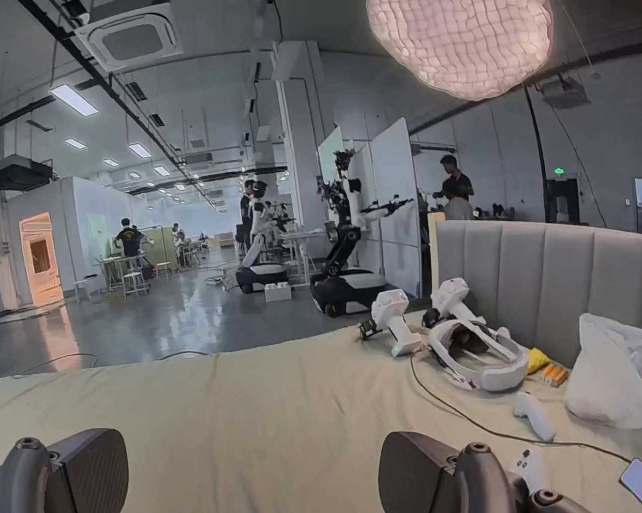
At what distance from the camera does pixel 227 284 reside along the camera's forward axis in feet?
15.49

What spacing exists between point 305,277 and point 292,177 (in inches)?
113.65

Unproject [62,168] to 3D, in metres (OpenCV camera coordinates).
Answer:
(-6.072, -2.472, 5.074)

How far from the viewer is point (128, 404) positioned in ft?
1.87

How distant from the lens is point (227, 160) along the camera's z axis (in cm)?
711.2

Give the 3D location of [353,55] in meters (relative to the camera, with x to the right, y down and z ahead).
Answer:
(1.009, -4.865, 6.187)

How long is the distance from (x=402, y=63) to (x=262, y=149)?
639.2cm

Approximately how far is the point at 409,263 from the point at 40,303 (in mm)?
7440

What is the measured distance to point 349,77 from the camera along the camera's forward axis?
21.287 ft

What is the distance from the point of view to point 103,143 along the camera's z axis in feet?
18.14

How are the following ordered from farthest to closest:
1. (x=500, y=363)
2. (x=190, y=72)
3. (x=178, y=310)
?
(x=190, y=72) > (x=178, y=310) > (x=500, y=363)

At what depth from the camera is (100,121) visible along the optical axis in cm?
491.5

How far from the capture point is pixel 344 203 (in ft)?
8.90

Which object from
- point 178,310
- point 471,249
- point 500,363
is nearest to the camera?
point 500,363

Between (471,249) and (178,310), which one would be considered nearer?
(471,249)

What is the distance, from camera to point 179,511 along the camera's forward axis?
28.4cm

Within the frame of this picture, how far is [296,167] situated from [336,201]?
3.41 m

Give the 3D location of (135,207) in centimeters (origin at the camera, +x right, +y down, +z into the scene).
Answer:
(-446.3, -136.7, 619.0)

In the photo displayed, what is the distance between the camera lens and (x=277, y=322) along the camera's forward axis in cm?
270.7

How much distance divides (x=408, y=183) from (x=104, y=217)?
680.9 centimetres

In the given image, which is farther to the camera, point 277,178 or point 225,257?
point 277,178

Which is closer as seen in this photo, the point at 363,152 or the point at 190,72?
the point at 363,152

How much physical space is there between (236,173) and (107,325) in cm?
486.7
